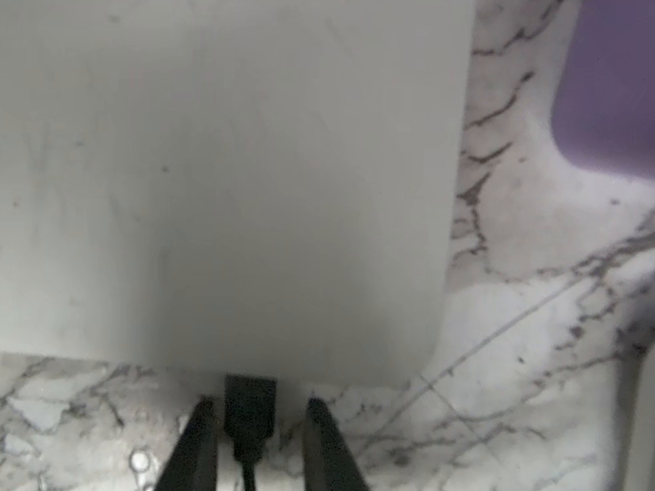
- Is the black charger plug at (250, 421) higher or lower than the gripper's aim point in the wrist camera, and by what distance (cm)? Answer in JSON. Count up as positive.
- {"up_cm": 0.6}
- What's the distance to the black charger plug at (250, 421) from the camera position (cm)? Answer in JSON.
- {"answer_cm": 9.1}
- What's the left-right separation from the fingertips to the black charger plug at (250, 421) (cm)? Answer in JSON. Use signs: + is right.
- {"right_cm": -0.3}
